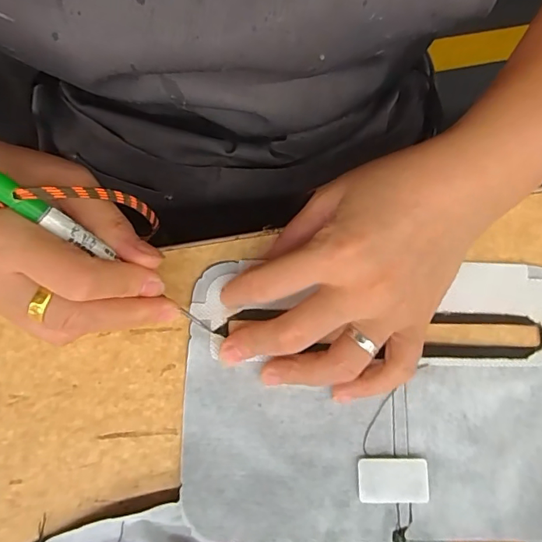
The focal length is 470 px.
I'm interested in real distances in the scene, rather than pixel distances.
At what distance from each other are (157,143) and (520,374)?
0.26 meters

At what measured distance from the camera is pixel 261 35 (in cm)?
18.4

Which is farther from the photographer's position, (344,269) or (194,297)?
(194,297)

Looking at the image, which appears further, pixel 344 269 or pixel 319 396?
pixel 319 396

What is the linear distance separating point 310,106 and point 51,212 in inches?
6.17

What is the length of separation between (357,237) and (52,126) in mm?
309

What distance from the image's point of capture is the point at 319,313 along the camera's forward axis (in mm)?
202

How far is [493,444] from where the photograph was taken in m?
0.23

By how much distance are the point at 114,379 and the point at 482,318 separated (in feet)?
0.62

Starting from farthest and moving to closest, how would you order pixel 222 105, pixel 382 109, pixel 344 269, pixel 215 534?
pixel 382 109
pixel 222 105
pixel 215 534
pixel 344 269

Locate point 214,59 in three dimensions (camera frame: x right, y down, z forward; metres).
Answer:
(-0.024, -0.088, 0.192)

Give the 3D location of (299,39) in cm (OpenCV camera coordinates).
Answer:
(1.2, -9.5, 18.6)

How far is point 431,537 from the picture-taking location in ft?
0.73

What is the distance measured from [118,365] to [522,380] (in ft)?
0.66

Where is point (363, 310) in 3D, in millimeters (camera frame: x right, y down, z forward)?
(41, 17, 205)

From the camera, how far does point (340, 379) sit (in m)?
0.21

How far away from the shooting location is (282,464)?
22.7 cm

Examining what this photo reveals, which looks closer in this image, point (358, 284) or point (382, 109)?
point (358, 284)

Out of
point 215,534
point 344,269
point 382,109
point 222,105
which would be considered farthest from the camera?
point 382,109

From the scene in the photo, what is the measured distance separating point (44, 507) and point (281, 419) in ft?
0.39

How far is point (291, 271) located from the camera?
20.2 cm

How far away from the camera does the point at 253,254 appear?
250 mm

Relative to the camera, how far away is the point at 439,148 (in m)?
0.21
